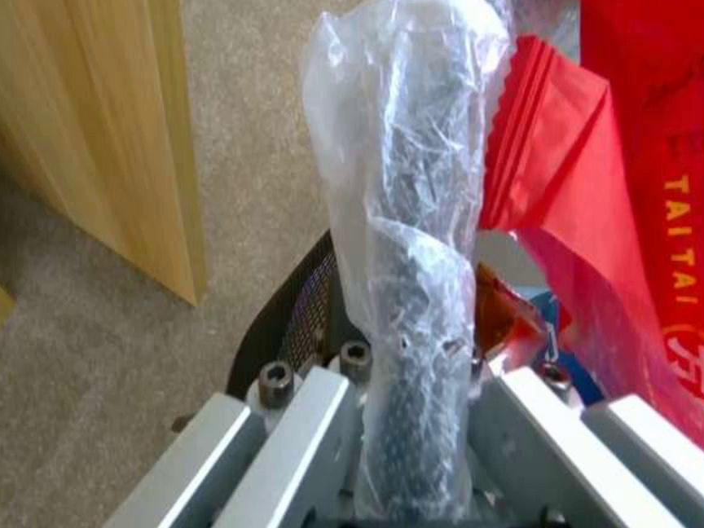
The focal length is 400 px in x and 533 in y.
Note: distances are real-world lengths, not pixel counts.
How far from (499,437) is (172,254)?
37.3cm

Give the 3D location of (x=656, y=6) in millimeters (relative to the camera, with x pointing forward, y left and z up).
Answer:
(108, -84, 53)

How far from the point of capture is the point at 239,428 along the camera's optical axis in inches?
3.22

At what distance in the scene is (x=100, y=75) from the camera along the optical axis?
247mm

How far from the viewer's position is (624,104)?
121 mm

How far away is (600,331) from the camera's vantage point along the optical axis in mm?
137

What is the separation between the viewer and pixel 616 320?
0.13m

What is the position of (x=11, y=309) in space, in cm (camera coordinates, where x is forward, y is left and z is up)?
(41.2, 36.2, -3.6)

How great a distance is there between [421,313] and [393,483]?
3.0cm

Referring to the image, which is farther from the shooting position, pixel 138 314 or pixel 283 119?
pixel 283 119

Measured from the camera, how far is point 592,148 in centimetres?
12.3

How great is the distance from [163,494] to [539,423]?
2.77 inches

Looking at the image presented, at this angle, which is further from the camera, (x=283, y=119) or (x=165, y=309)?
(x=283, y=119)

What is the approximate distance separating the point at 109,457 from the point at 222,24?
0.53 metres

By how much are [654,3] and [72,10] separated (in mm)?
270

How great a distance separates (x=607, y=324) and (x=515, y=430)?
0.07m

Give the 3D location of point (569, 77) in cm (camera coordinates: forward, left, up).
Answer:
(12.1, -6.6, 4.3)

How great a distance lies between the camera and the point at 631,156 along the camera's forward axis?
0.398 feet

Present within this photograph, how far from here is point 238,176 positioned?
0.55m

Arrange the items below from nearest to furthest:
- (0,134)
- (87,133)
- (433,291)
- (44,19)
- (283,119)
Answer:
(433,291), (44,19), (87,133), (0,134), (283,119)

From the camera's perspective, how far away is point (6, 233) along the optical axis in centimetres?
43.5

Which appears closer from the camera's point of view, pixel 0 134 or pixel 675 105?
pixel 675 105

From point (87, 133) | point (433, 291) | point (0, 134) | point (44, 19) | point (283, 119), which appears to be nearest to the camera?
point (433, 291)
